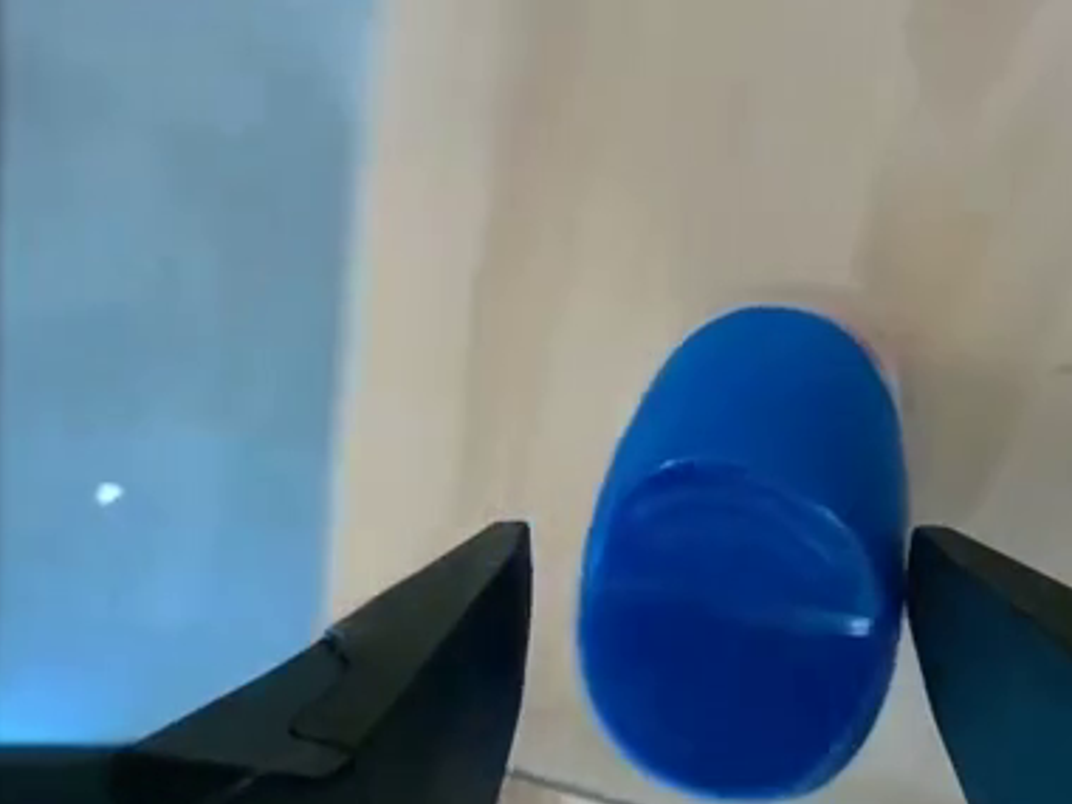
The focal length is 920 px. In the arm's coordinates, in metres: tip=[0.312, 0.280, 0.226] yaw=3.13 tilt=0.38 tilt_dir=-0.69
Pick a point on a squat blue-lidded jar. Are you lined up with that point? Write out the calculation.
Squat blue-lidded jar: at (740, 559)
Going straight down, the gripper lands at: (739, 570)
Offset right in the picture ≈ 0.004 m
Offset up in the picture ≈ 0.006 m
Picture right, in the arm's axes = (cos(yaw), sin(yaw)) = (cos(3.13), sin(3.13)) = (-1.000, 0.012)
Picture up, in the arm's axes = (-sin(yaw), cos(yaw)) = (-0.012, -1.000)
Move = offset right × picture right + offset up × picture up = 0.004 × (-1.000, 0.012) + 0.006 × (-0.012, -1.000) = (-0.004, -0.006) m
New position = tip + move = (0.312, 0.280) + (-0.004, -0.006) = (0.308, 0.274) m
Length of the move = √((-0.004)² + (-0.006)²) = 0.007 m
Lined up (within 0.02 m)? 0.007 < 0.02, so yes
